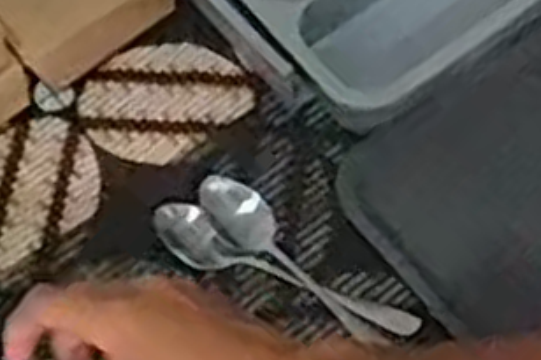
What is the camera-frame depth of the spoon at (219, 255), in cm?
67.4
